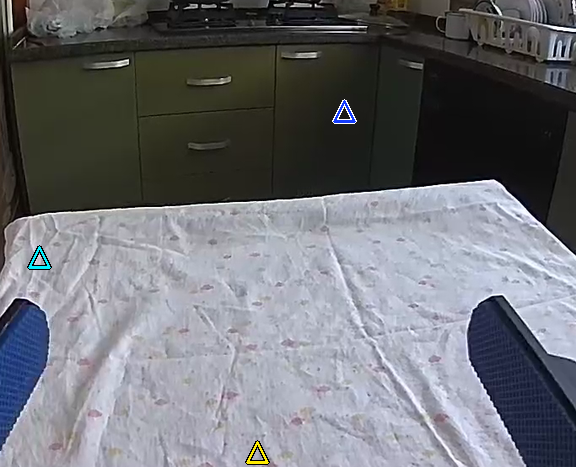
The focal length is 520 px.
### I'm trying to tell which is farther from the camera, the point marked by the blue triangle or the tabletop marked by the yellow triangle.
point marked by the blue triangle

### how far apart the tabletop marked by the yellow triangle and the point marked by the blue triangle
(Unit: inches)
63.7

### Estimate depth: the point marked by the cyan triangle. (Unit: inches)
19.3

